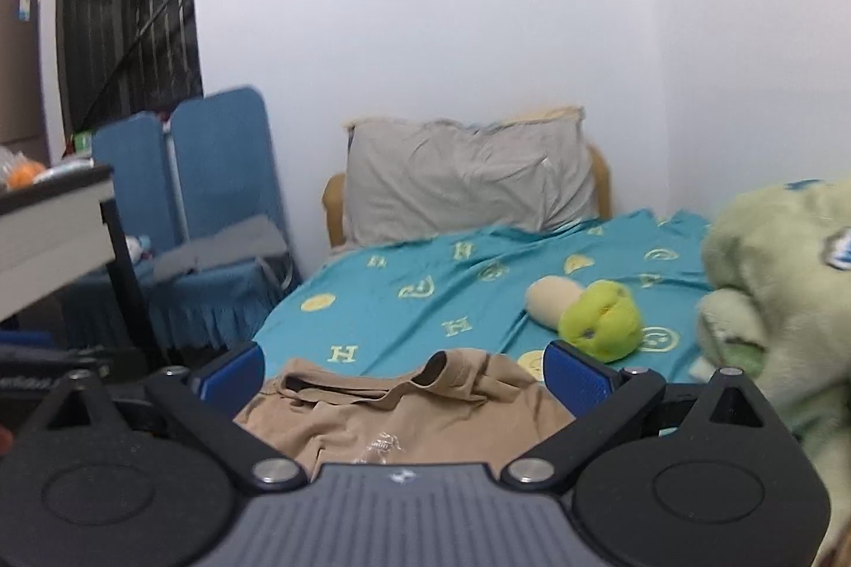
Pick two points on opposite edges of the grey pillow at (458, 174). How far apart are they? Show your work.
Real size ≈ 68.3 cm
Edge pixels: (346, 184), (590, 164)
Size in pixels = sqrt((590 - 346)^2 + (184 - 164)^2) = 245 px
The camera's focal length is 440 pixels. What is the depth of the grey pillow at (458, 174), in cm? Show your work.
Distance = focal length * real size / size in pixels = 440 * 68.3 / 245 = 122.7 cm
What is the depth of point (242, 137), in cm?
138.5
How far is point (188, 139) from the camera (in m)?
1.378
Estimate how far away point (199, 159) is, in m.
1.393
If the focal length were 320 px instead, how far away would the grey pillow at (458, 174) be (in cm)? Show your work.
Distance = focal length * real size / size in pixels = 320 * 68.3 / 245 = 89.2 cm
